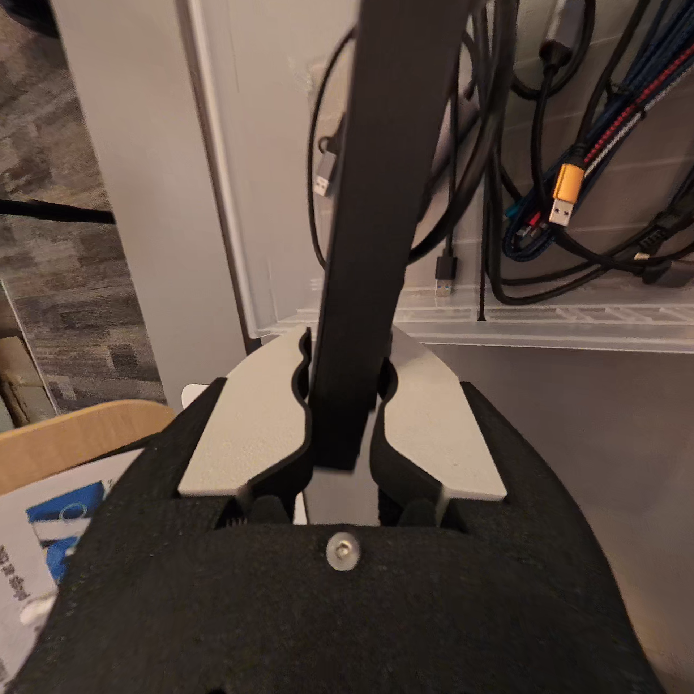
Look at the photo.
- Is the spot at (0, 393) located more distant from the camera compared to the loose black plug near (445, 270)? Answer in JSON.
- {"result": true}
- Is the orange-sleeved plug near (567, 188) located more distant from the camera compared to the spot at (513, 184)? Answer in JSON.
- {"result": false}
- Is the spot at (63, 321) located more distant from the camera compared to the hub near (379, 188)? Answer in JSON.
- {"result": true}
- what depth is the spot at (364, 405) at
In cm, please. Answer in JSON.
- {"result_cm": 8.6}
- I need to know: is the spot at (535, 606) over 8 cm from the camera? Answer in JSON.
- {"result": false}
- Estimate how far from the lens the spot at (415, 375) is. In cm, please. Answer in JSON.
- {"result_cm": 9.6}
